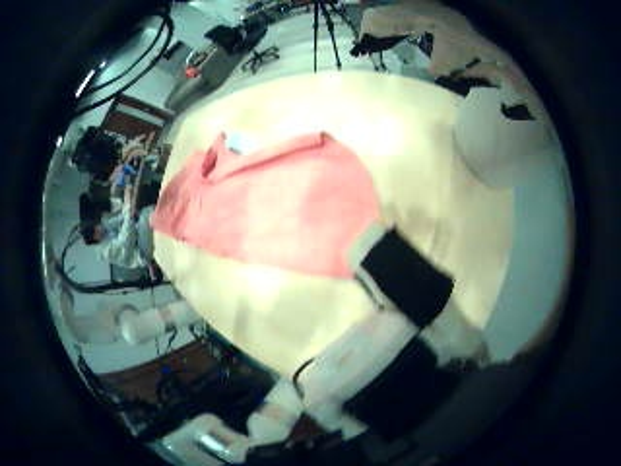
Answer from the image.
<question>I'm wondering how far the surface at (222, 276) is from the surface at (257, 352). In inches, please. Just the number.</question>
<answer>8.4</answer>
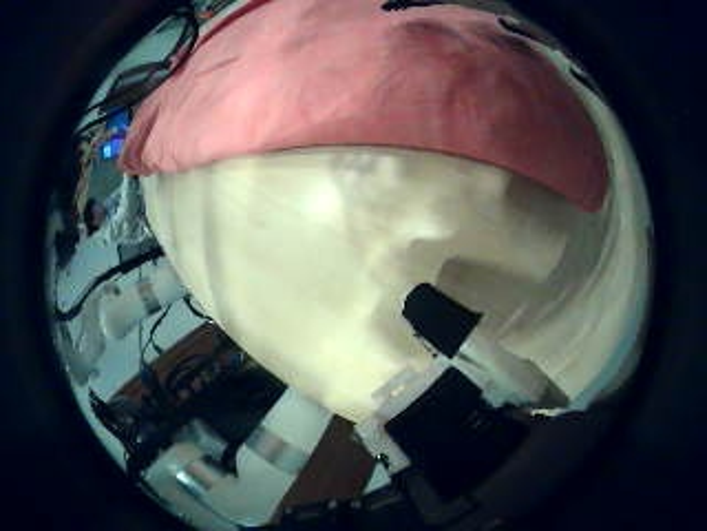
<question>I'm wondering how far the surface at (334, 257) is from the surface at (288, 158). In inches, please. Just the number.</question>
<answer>2.6</answer>
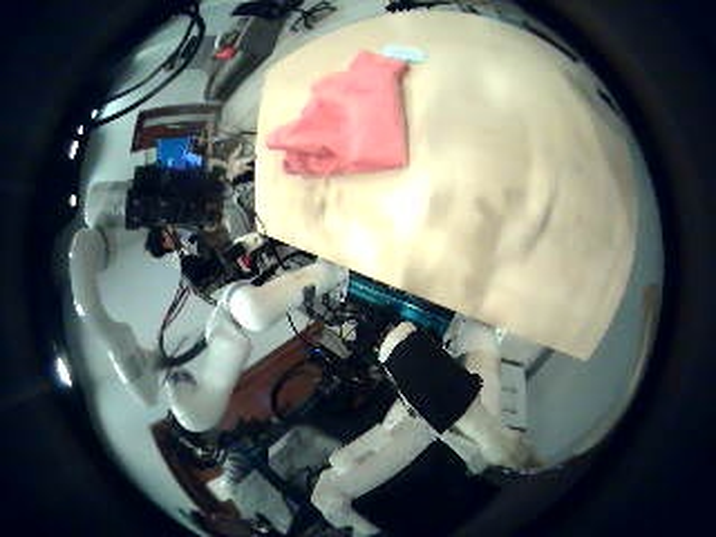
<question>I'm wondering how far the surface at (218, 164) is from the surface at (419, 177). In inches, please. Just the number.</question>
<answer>13.7</answer>
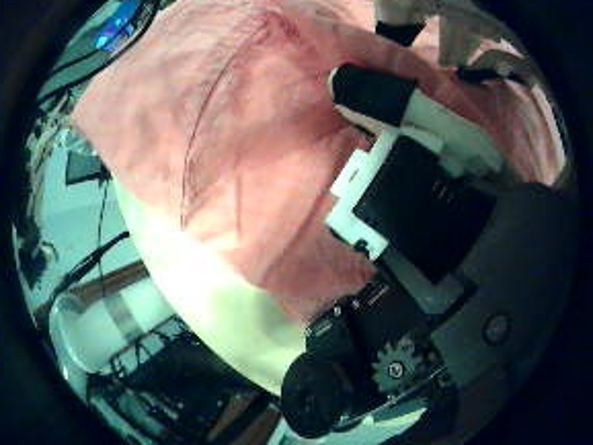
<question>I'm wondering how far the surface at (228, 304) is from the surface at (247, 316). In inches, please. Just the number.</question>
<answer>0.8</answer>
